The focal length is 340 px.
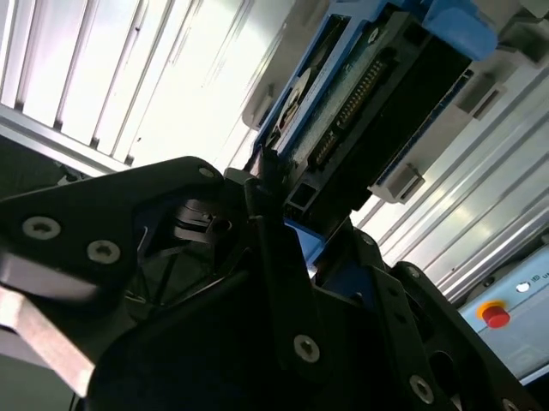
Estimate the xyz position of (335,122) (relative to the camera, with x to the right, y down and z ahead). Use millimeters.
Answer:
(21, -27, 112)

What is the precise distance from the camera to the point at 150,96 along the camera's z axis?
13.76 inches

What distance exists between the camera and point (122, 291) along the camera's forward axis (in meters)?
0.066

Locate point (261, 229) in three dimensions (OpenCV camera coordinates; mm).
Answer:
(-3, 7, 92)

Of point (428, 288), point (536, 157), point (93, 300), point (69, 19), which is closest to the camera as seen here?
point (93, 300)

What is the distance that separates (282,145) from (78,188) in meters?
0.090

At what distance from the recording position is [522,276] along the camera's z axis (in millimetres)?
421

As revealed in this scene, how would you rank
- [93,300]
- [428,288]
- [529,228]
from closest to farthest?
[93,300], [428,288], [529,228]

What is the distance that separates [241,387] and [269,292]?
1.9cm

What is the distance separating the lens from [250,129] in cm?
36.8

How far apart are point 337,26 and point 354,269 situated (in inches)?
4.37

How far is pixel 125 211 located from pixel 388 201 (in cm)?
36.3

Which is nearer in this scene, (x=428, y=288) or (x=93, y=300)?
(x=93, y=300)

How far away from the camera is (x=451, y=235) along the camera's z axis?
438 mm

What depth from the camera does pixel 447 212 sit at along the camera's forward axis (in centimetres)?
42.1

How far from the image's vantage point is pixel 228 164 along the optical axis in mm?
388

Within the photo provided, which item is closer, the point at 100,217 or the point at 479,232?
the point at 100,217

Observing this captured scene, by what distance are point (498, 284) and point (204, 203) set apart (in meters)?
0.464

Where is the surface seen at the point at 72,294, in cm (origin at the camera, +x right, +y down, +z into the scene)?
(-3.7, 1.7, 6.2)

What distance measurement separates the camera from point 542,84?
0.339 m

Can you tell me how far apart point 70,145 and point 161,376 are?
39.1 cm

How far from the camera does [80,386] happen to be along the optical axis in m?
0.060

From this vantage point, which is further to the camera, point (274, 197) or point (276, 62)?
point (276, 62)
